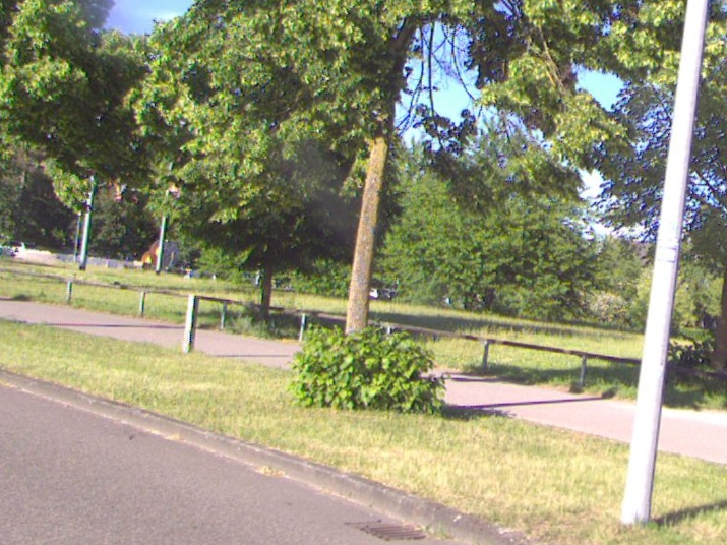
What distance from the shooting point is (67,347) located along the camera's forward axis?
16.5 metres

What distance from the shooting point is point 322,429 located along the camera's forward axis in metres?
10.1

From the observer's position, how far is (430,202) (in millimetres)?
50313

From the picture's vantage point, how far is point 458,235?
47.6 meters

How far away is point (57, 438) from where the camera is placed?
347 inches

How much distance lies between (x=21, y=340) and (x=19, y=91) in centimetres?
369

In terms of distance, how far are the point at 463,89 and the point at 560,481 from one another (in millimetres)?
5581

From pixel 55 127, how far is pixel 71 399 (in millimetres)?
7745

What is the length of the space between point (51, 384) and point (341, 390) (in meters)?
3.07

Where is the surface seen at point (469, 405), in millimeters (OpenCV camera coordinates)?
(1482, 1787, 13923)

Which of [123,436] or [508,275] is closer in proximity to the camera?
[123,436]

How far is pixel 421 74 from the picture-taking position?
12.9m

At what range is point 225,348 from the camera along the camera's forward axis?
19274mm

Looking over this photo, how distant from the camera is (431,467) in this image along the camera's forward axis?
28.3 feet

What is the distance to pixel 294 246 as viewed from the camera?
84.6 feet

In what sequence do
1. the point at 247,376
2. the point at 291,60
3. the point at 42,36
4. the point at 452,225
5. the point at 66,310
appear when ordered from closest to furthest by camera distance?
the point at 291,60, the point at 247,376, the point at 42,36, the point at 66,310, the point at 452,225

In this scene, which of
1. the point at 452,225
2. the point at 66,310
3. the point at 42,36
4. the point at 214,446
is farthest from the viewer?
the point at 452,225

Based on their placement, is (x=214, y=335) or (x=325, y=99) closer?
(x=325, y=99)

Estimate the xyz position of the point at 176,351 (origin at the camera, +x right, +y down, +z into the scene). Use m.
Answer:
(-2.93, 1.24, 17.00)

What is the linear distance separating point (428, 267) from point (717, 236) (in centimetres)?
3484

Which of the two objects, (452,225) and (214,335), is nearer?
(214,335)

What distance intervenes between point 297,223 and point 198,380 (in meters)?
11.2

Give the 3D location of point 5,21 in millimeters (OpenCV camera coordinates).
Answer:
(-5626, -3864, 17620)
